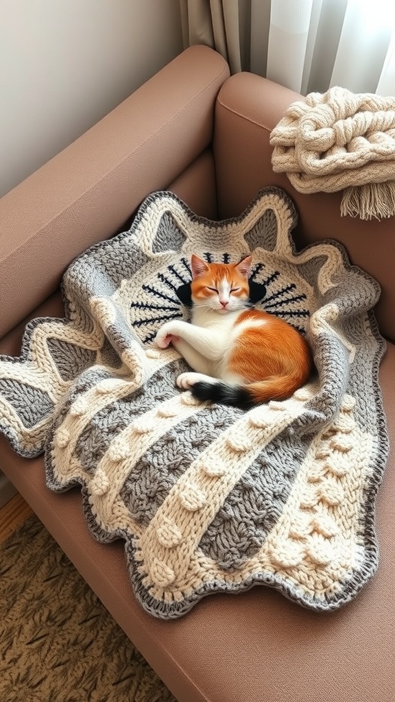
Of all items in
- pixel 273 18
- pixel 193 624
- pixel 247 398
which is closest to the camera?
pixel 193 624

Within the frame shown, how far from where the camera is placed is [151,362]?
1041mm

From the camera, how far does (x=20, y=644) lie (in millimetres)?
1205

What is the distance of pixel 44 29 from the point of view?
3.75 feet

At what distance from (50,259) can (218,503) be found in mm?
560

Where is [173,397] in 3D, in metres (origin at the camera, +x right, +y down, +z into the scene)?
(-0.04, 0.08, 1.00)

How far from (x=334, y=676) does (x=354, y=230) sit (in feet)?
2.53

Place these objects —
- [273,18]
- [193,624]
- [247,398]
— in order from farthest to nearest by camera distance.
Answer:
1. [273,18]
2. [247,398]
3. [193,624]

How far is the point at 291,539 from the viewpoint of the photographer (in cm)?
82

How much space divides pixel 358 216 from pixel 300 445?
460 mm

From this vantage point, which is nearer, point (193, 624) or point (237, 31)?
point (193, 624)

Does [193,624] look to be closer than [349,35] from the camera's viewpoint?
Yes

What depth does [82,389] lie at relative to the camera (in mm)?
978

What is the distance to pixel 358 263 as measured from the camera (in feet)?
3.66

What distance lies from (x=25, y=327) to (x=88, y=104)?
24.0 inches

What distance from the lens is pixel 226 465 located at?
85 centimetres

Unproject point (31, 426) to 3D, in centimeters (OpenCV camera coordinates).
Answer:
(-30, 13, 99)

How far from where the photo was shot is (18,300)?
3.38ft

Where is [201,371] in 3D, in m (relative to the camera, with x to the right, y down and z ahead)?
(0.01, 0.04, 1.08)

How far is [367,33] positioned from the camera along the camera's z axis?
3.84 feet

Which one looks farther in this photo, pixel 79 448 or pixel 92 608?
pixel 92 608

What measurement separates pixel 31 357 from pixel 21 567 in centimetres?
58

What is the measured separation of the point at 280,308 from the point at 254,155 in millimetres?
332
